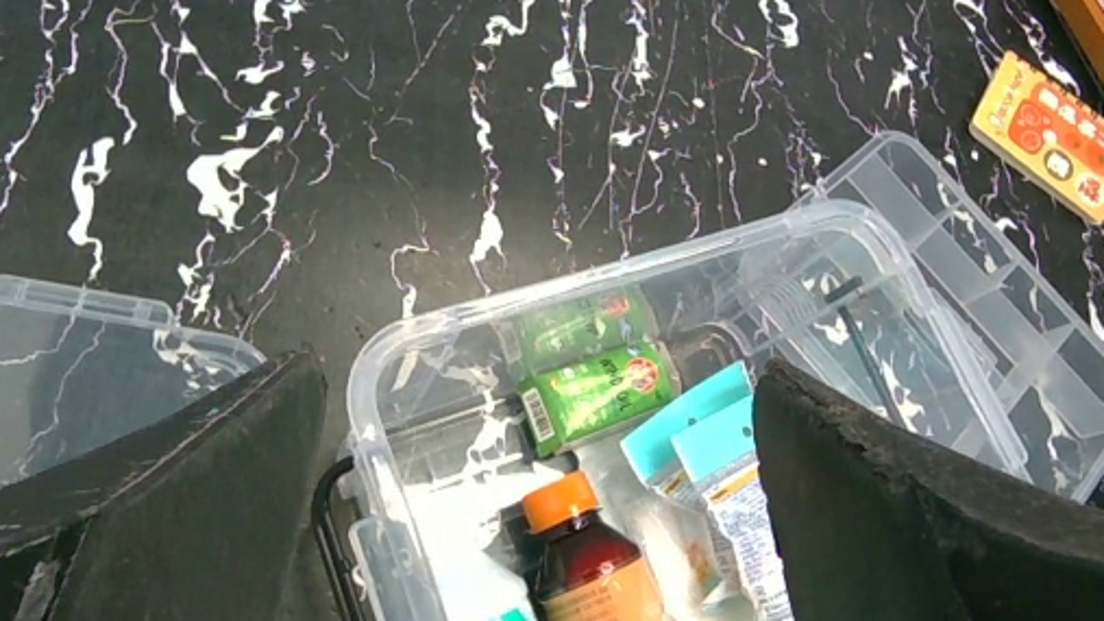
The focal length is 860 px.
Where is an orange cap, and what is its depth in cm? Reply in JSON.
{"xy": [567, 497], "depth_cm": 33.6}
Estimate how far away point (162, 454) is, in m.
0.10
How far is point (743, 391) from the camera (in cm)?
37.9
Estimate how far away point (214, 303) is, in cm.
36.2
